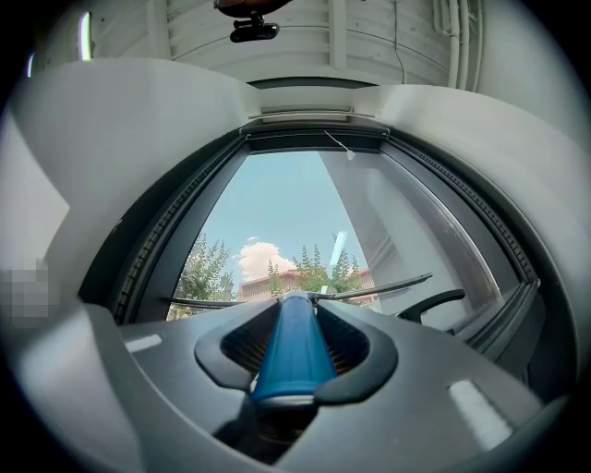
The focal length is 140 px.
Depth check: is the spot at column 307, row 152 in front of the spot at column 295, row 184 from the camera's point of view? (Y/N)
N
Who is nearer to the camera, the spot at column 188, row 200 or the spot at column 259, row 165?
spot at column 188, row 200
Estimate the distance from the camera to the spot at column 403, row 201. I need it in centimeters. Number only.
40.0
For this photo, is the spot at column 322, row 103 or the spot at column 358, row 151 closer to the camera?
spot at column 358, row 151
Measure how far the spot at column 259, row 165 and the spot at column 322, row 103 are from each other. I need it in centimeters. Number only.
96.4
